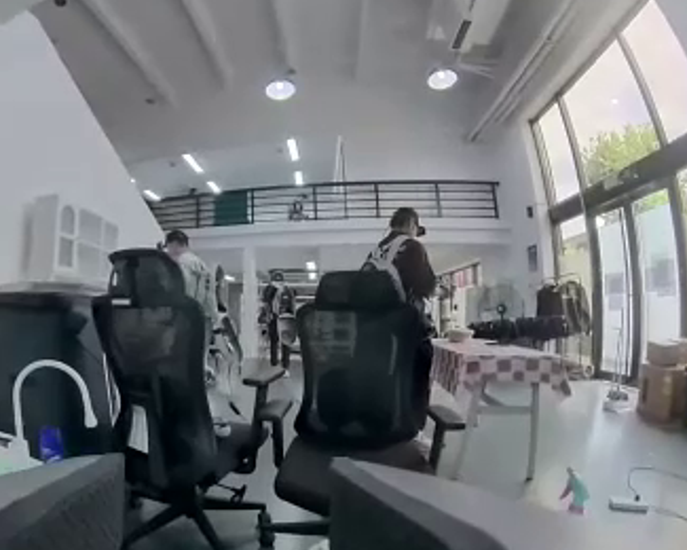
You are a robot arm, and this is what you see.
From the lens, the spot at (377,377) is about 53.0 inches away.
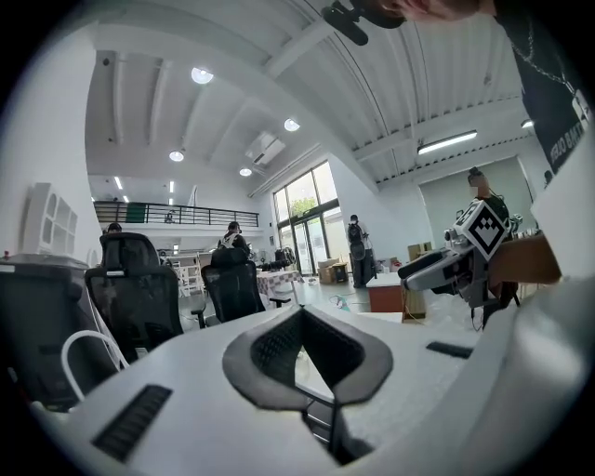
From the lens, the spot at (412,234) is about 126.6 inches away.
